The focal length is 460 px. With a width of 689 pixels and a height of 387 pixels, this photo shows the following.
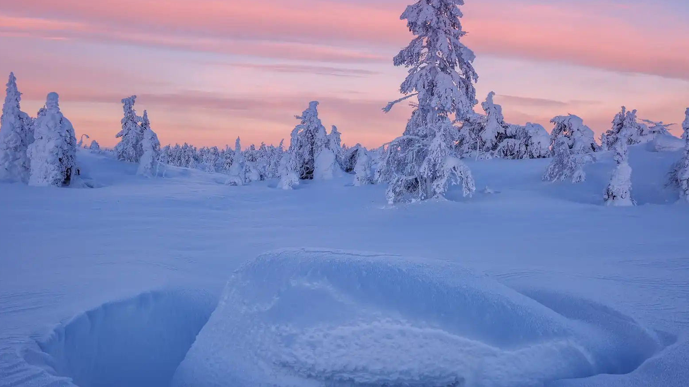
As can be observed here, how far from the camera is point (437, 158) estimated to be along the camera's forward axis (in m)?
17.3

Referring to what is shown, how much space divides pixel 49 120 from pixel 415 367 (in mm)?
26349

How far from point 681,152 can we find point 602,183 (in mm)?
5784

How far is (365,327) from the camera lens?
3.97 m

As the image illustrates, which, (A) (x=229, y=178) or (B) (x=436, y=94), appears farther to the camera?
(A) (x=229, y=178)

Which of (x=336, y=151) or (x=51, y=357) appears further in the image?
(x=336, y=151)

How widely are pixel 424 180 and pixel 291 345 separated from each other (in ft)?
48.5

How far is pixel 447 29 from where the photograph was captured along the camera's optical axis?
57.4 ft

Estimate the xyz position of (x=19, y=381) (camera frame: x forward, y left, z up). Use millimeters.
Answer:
(3704, 2628, -1516)

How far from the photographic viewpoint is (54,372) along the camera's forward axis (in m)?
4.04

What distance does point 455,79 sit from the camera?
57.6ft

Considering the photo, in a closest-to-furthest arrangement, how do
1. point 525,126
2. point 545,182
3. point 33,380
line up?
point 33,380
point 545,182
point 525,126

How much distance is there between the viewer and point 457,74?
17675mm

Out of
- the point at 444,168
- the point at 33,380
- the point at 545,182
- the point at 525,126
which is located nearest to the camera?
the point at 33,380

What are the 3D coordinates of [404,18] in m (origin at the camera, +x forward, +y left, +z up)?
(17.48, -2.33, 6.78)

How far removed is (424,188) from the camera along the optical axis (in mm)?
18161

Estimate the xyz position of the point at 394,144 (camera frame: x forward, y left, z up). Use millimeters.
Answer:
(18302, -1999, 1972)

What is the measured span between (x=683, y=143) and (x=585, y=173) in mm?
6635

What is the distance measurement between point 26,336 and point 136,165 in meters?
35.3

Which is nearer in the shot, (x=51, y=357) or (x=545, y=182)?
(x=51, y=357)

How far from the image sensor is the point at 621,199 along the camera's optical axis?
54.5 feet

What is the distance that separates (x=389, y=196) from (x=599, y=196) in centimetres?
891

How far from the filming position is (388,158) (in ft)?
60.0
